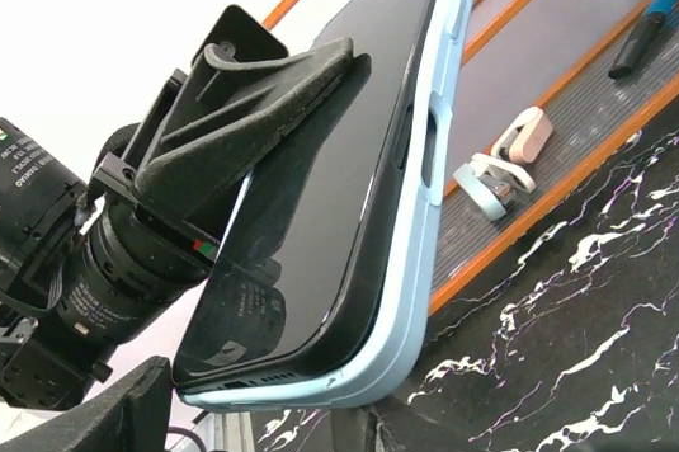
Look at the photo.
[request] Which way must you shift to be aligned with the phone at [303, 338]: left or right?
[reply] Right
